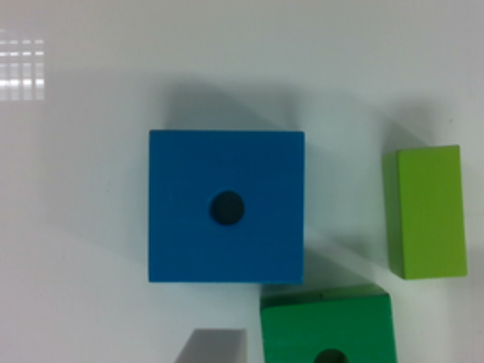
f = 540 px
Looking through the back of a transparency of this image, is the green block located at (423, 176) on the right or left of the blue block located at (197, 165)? Left.
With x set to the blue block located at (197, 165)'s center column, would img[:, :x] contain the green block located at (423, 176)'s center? No.
